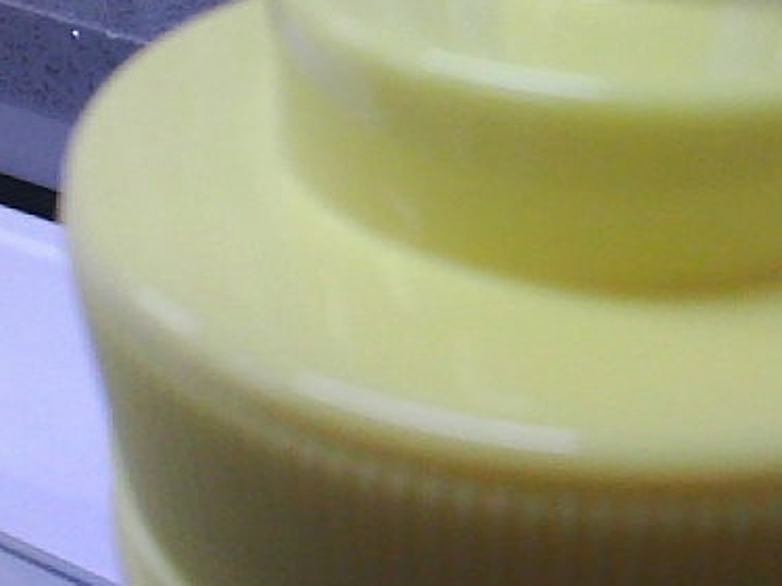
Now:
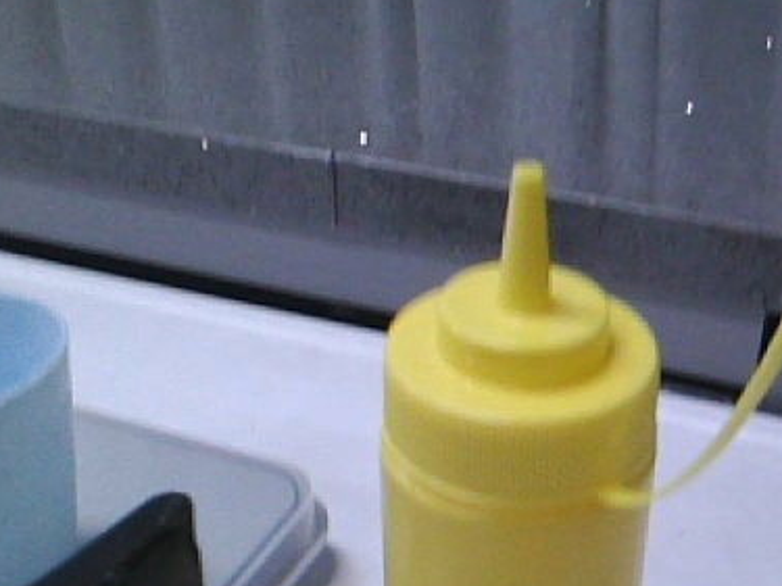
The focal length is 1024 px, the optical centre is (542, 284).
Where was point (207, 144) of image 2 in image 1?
[79, 32]
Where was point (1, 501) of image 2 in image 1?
out of view
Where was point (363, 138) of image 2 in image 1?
hidden
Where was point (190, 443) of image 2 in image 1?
out of view
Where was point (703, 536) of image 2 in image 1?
out of view
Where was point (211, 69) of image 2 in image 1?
out of view
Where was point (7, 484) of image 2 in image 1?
out of view
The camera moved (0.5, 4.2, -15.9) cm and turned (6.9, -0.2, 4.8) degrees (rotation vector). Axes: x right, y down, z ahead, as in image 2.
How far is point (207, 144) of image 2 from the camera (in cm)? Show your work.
In image 1: (79, 32)
Lens distortion: small
Without the rotation = (79, 32) rotated by (-6.9, 0.2, -4.8) degrees = (78, 198)
Parallax in x = 78 - 207 = -129 px
Pixels from centre = 78 - 542 = -464 px
Depth = (focal length * move right - pixels from centre * move ahead) / parallax = (1024 * 0.5 - (-464) * (-15.9)) / (-129) = (512 - 7377.6) / (-129) = -6865.6 / (-129) = 53.2 cm
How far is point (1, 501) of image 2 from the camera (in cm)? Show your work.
In image 1: out of view, so can't triangulate
Depth ~ 28.6 cm
